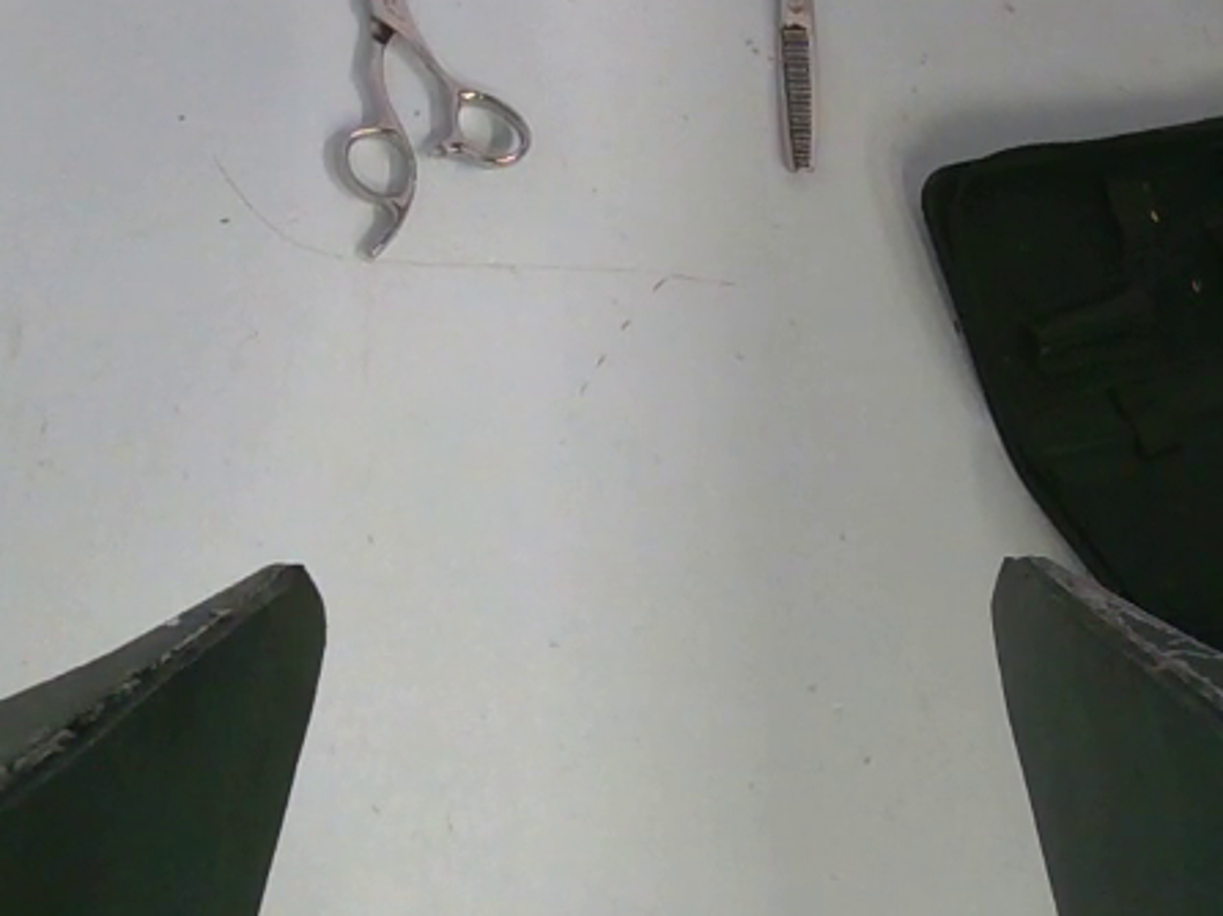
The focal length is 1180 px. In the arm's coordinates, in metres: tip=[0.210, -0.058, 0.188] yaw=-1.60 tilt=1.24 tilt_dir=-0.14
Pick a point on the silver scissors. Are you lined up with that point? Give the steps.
Silver scissors: at (500, 146)
Going straight down, the gripper lands at: (444, 741)
Gap right in the picture ≈ 0.006 m
Gap up in the picture ≈ 0.186 m
Picture right, in the arm's axes = (cos(yaw), sin(yaw)) = (cos(-1.60), sin(-1.60)) = (-0.029, -1.000)
Picture up, in the arm's axes = (-sin(yaw), cos(yaw)) = (1.000, -0.029)
Move = gap right × picture right + gap up × picture up = 0.006 × (-0.029, -1.000) + 0.186 × (1.000, -0.029) = (0.186, -0.011) m
Target = tip + move = (0.210, -0.058) + (0.186, -0.011) = (0.396, -0.069) m
Length of the move = √(0.186² + (-0.011)²) = 0.186 m
Lined up (within 0.02 m)? 0.186 ≥ 0.02, so no
